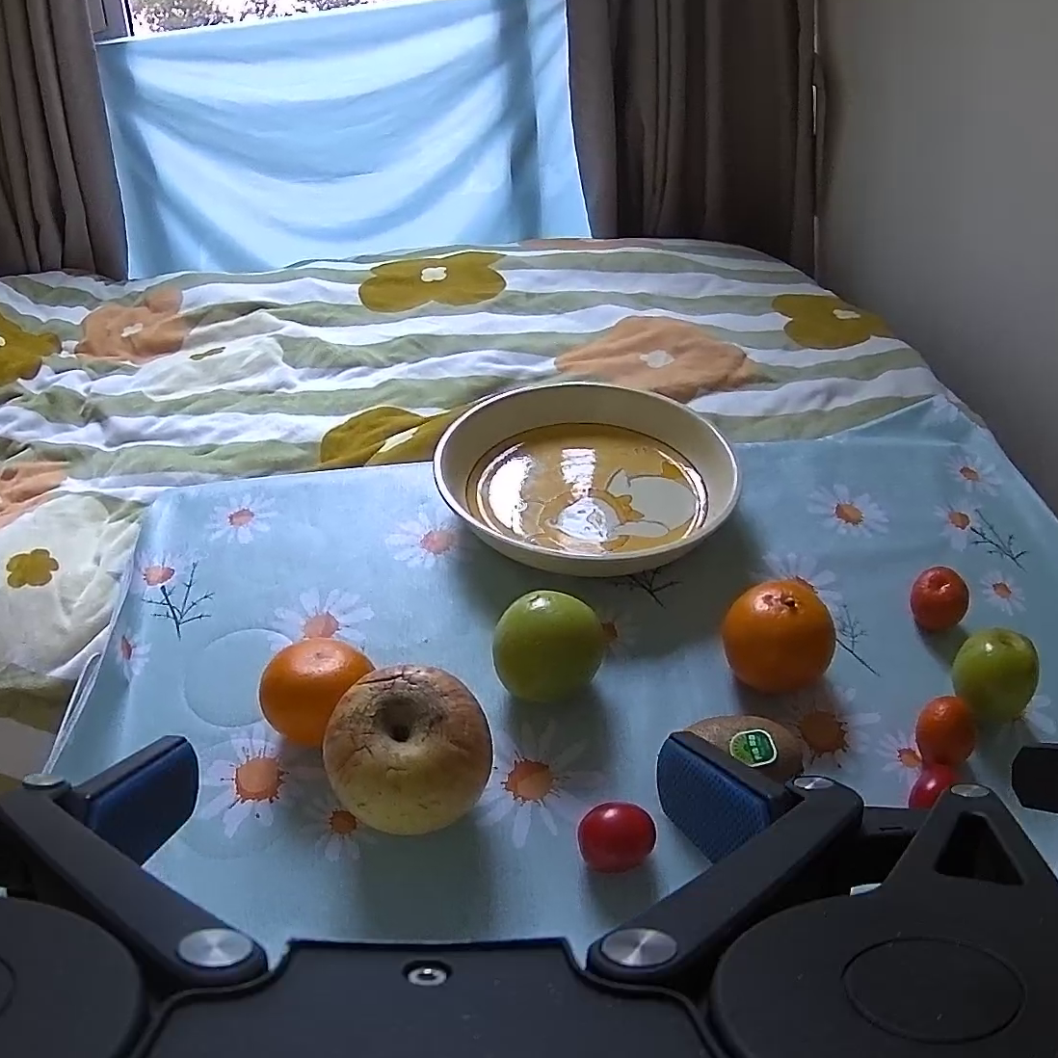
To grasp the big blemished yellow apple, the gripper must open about seven centimetres.
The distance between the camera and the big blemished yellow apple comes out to twenty-eight centimetres.
